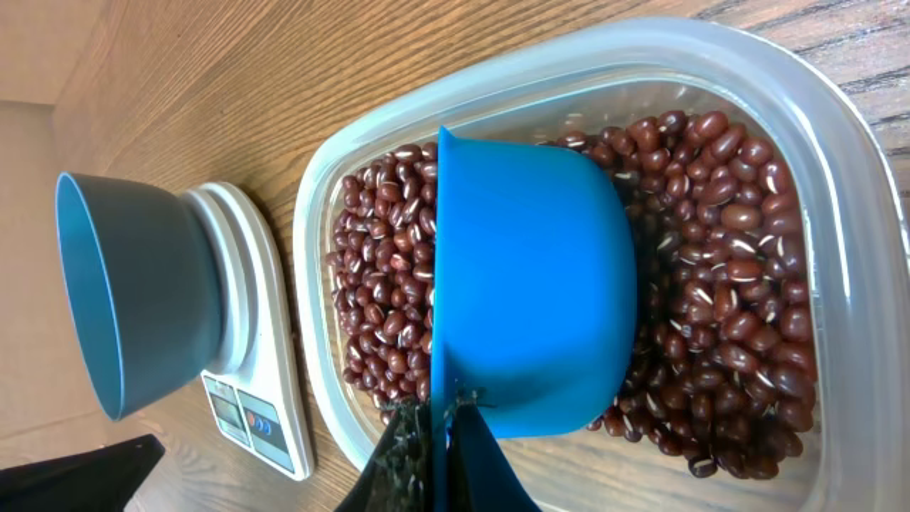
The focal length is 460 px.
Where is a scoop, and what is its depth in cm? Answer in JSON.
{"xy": [535, 300], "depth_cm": 9.2}
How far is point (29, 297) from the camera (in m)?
0.886
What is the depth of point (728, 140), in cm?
9.7
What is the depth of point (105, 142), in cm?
63.6
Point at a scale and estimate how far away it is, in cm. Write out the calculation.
Pixel: (250, 381)
Edge pixels: (217, 183), (265, 461)
Size in pixels = sqrt((265 - 217)^2 + (461 - 183)^2) = 282 px
True size: about 21.7 cm
Depth = focal length * true size / size in pixels = 460 * 21.7 / 282 = 35.4 cm
